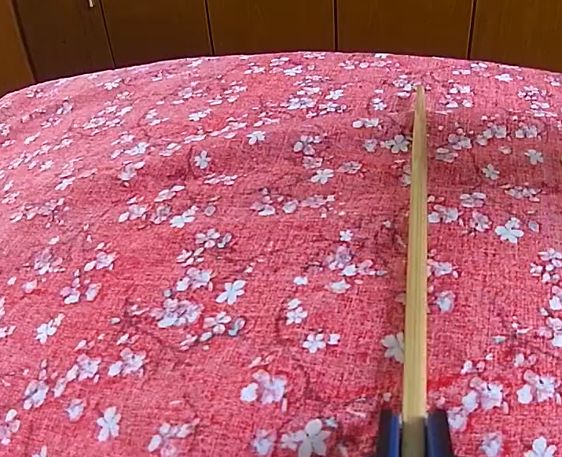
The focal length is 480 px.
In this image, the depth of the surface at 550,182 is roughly 18.9 cm.
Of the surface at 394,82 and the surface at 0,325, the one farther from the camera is the surface at 394,82.
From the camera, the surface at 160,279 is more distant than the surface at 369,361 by 3.8 cm.
